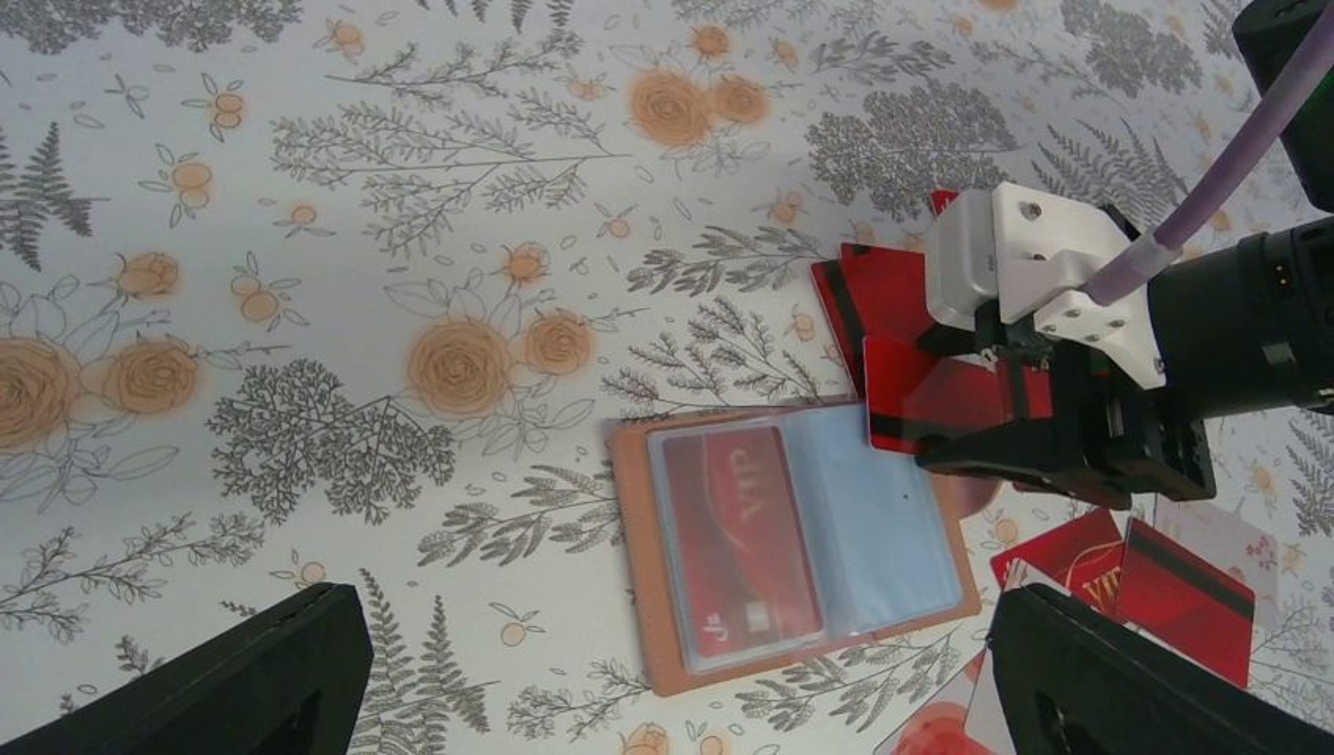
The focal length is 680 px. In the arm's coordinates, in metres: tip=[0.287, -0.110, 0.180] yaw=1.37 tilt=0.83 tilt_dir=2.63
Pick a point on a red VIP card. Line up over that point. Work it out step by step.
Red VIP card: pixel (738, 543)
Spot straight below the gripper: (536, 622)
Gap right in the picture: about 0.078 m
Gap up in the picture: about 0.029 m
Picture right, in the arm's axes = (cos(yaw), sin(yaw)) = (cos(1.37), sin(1.37)) = (0.199, 0.980)
Picture up, in the arm's axes = (-sin(yaw), cos(yaw)) = (-0.980, 0.199)
Move = gap right * picture right + gap up * picture up = 0.078 * (0.199, 0.980) + 0.029 * (-0.980, 0.199) = (-0.013, 0.082) m
Goal = tip + move = (0.287, -0.110) + (-0.013, 0.082) = (0.274, -0.028) m
Distance to move = sqrt((-0.013)^2 + 0.082^2) = 0.083 m
Lined up before the move (within 0.02 m)? 0.083 >= 0.02, so no
